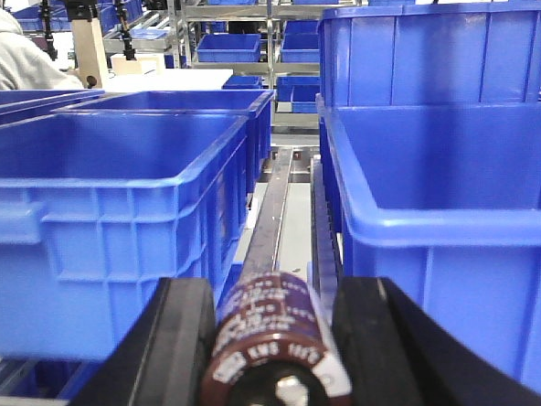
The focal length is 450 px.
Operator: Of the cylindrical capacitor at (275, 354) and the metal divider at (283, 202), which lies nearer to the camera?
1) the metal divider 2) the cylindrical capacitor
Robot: 2) the cylindrical capacitor
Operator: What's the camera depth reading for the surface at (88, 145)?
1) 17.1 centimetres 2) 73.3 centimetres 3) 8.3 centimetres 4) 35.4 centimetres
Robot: 2) 73.3 centimetres
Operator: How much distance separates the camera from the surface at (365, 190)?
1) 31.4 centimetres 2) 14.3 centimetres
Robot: 1) 31.4 centimetres
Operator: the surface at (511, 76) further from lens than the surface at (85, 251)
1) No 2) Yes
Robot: 2) Yes
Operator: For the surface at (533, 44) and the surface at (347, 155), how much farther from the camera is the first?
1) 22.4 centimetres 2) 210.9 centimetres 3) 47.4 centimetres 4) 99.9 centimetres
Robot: 1) 22.4 centimetres
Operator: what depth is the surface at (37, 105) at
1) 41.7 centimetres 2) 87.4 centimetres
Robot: 2) 87.4 centimetres
